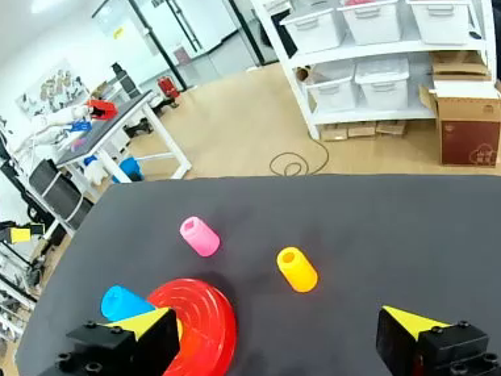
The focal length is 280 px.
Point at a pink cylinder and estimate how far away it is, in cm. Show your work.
Location: (199, 235)
Edge pixels: (184, 221), (215, 252)
Apparent size = sqrt((215 - 184)**2 + (252 - 221)**2) = 44 px
Real size ~ 6.5 cm
Depth = focal length * real size / apparent size = 280 * 6.5 / 44 = 41.4 cm
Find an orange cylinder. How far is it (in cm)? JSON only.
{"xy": [292, 262], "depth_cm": 29.0}
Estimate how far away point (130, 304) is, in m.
0.25
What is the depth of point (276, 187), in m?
0.45
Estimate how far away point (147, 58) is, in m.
3.49
